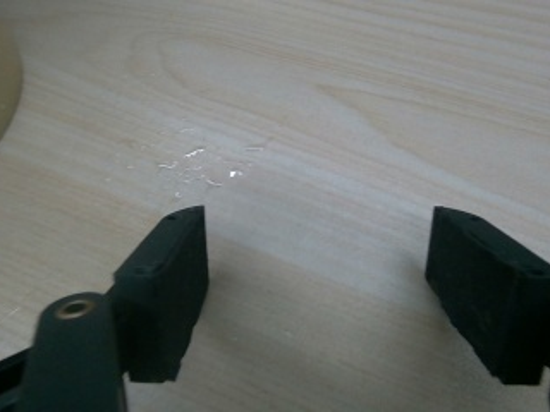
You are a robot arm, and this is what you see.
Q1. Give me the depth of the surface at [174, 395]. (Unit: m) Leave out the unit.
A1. 0.094

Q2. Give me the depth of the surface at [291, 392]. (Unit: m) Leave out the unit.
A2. 0.093

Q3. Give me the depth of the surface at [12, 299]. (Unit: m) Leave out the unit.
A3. 0.108

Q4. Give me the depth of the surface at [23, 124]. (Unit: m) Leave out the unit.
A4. 0.139

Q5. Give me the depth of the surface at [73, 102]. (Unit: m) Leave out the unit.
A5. 0.143

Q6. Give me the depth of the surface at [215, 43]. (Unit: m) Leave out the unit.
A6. 0.154

